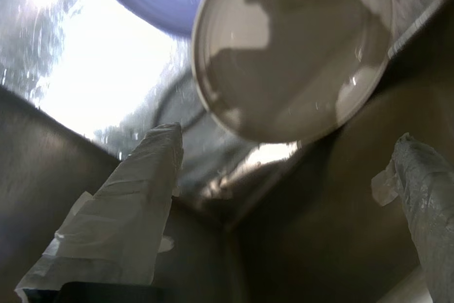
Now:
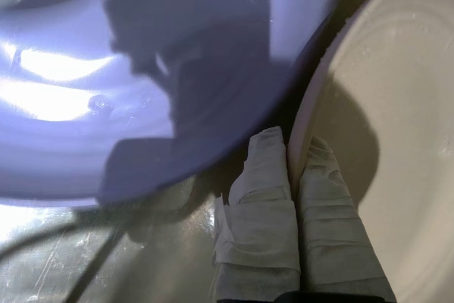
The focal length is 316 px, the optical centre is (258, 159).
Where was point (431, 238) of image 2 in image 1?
[343, 65]
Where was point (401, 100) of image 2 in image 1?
out of view
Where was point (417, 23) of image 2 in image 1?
out of view
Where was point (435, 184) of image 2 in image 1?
[349, 28]
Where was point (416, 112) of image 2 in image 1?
out of view
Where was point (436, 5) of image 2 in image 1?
out of view
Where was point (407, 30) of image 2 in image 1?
out of view
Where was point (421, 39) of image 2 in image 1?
out of view
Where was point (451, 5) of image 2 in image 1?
out of view
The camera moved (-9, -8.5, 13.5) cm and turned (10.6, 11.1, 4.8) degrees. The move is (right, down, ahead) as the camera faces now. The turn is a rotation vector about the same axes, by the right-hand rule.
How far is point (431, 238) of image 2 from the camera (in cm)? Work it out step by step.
In image 1: (343, 65)
Lens distortion: small
Without the rotation = (343, 65) rotated by (-10.6, -11.1, -4.8) degrees = (273, 124)
Disparity in x = 273 − 431 = -158 px
Pixels from centre = 273 − 258 = 15 px
Depth = (focal length × move right − pixels from centre × move ahead) / disparity = (316 × (-9) − 15 × 13.5) / (-158) = (-2844 − 202.5) / (-158) = -3046.5 / (-158) = 19.3 cm
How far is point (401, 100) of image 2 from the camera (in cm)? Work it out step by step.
In image 1: out of view, so can't triangulate
Depth by eye ≈ 15.9 cm
